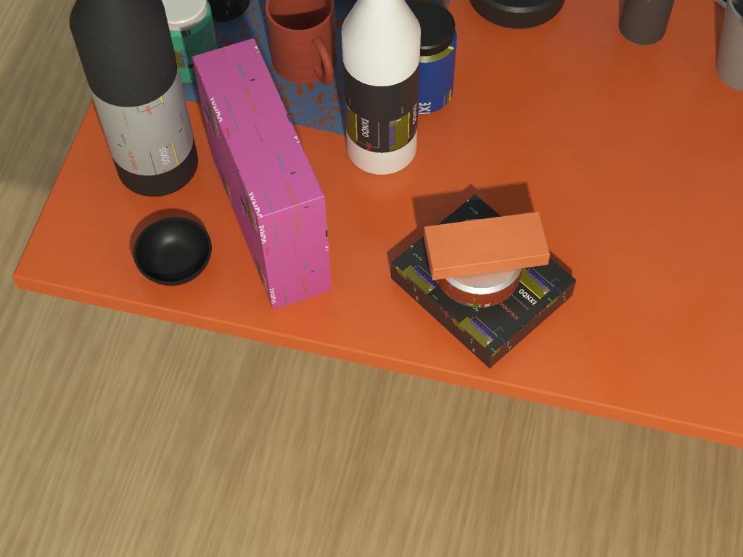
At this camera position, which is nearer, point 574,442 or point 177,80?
point 177,80

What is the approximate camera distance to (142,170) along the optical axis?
128.3cm

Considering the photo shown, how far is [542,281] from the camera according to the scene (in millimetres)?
1231

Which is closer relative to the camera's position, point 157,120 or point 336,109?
point 157,120

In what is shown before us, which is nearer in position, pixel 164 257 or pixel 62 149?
pixel 164 257

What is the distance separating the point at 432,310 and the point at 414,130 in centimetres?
19.8

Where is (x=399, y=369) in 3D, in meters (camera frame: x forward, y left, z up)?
(1.244, -0.028, -0.091)

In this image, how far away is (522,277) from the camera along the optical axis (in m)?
1.234

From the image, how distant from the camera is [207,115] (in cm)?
124.6

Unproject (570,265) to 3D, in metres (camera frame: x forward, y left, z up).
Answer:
(1.278, -0.204, 0.013)

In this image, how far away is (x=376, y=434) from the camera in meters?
1.871

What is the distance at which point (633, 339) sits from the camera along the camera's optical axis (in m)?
1.236

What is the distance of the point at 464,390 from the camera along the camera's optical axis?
1906 mm

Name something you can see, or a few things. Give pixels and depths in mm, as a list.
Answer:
- box [265,172]: 1130 mm

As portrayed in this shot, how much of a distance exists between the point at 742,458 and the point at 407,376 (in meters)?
0.513

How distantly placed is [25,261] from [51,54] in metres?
1.053

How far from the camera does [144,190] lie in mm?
1317

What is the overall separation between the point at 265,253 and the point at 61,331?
89.9 cm
